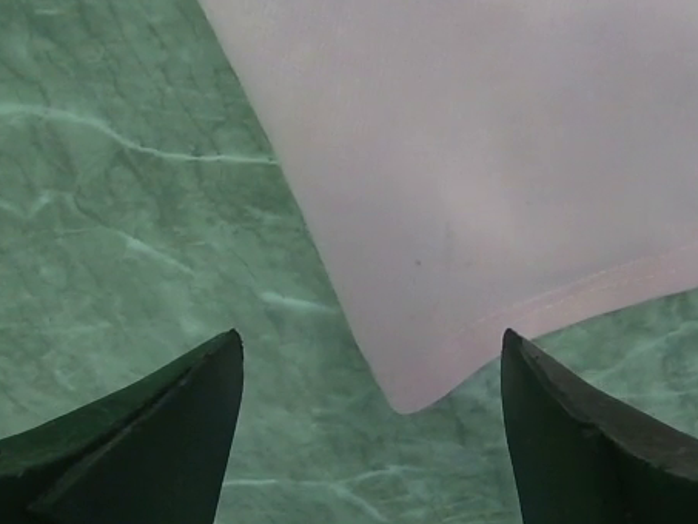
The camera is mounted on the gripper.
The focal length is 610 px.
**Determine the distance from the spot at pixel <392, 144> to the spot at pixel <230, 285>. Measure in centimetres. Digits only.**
6.8

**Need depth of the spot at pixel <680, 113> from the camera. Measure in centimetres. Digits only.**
17.2

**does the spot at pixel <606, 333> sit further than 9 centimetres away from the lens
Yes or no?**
yes

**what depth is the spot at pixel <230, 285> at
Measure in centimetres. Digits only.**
19.5

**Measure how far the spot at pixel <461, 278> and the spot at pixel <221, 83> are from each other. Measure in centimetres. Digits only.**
9.3

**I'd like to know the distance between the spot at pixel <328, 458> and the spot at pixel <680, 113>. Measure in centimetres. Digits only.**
16.5

